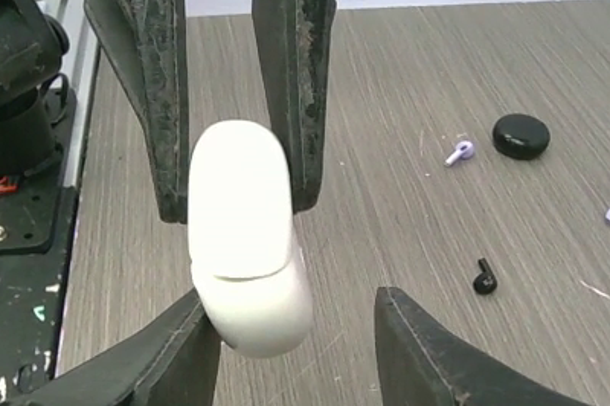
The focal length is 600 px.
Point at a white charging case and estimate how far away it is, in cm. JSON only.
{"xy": [250, 284], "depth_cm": 11.2}
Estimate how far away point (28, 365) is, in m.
0.372
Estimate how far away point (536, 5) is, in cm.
72.1
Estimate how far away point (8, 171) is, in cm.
46.3
